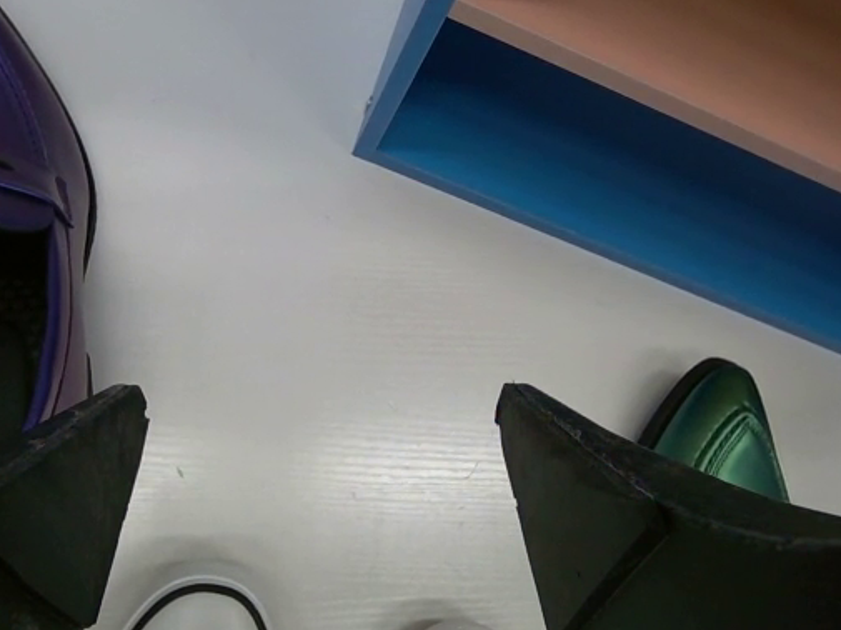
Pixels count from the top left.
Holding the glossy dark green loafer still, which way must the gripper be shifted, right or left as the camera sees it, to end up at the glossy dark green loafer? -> right
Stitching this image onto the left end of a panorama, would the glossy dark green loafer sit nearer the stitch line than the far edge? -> yes
